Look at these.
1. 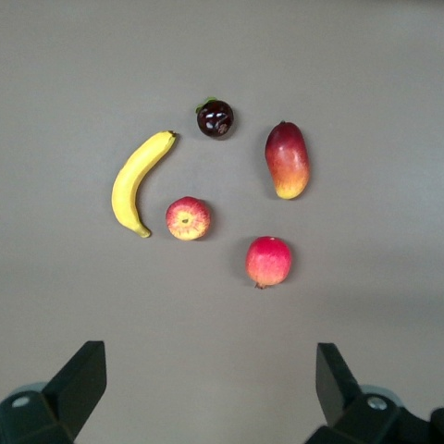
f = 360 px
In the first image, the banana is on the left.
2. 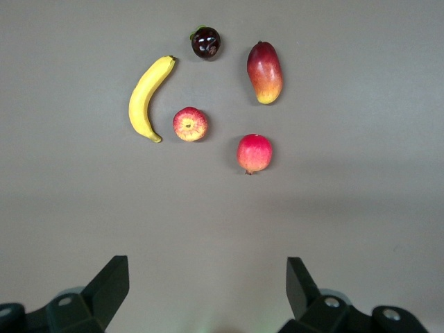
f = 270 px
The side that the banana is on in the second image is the left.
